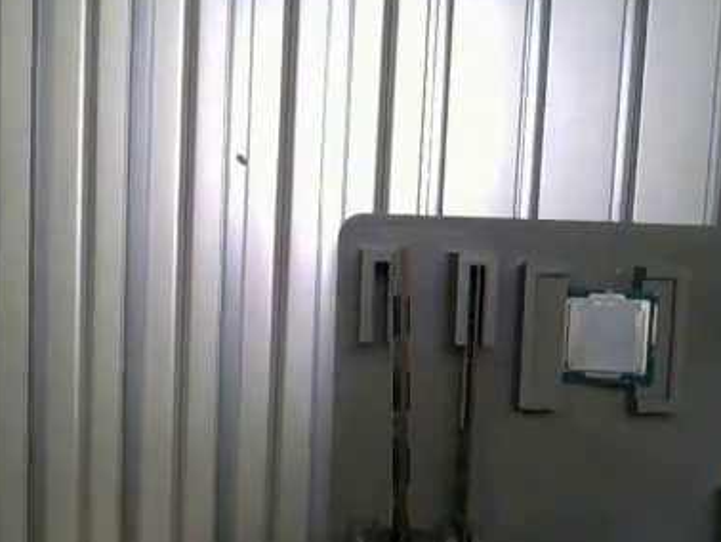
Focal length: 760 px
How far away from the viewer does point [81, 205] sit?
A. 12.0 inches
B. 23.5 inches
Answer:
A.
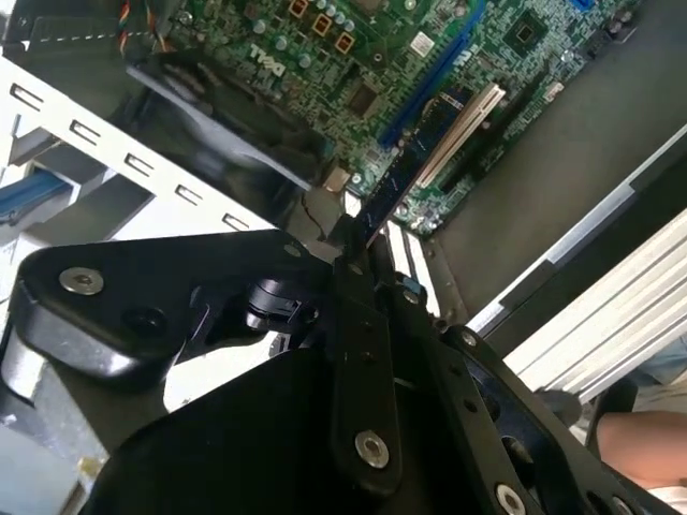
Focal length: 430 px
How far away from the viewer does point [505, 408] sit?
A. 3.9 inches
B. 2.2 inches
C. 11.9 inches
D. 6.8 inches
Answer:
A.
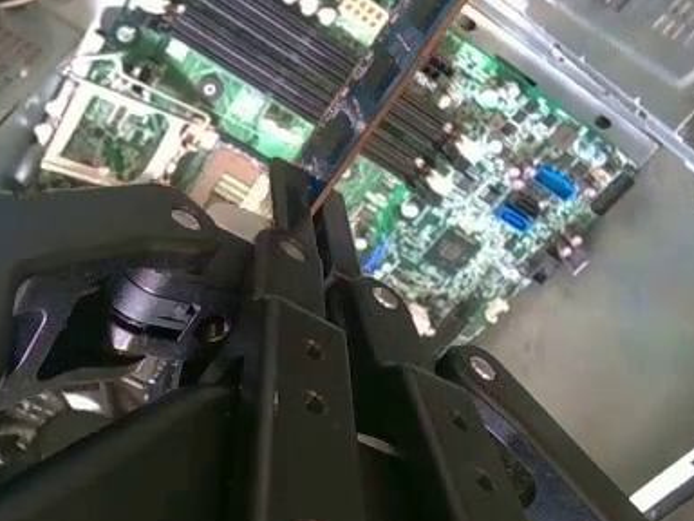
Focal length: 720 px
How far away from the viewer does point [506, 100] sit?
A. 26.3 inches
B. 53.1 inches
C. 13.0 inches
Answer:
C.
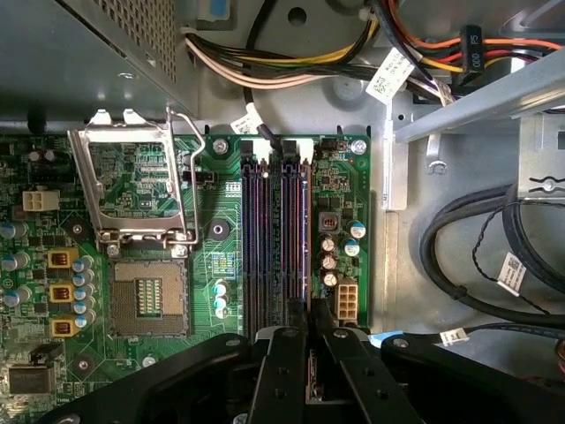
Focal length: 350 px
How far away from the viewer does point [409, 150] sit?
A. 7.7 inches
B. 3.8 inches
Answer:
A.
